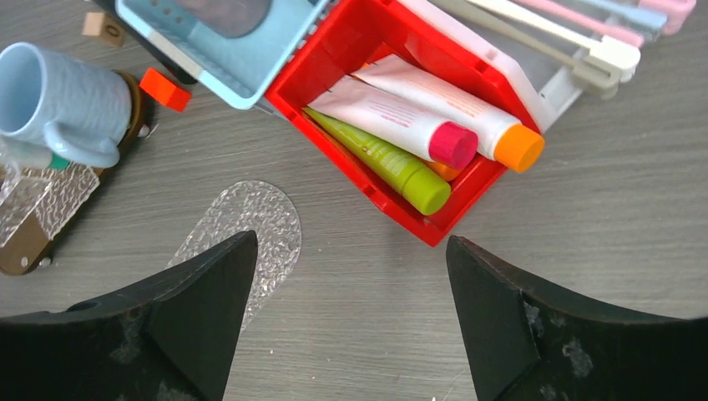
the white toothpaste tube near x=412, y=127 - width	33 millimetres.
depth reading for the white toothpaste tube near x=412, y=127	242 millimetres.
depth of the light blue mug	342 millimetres.
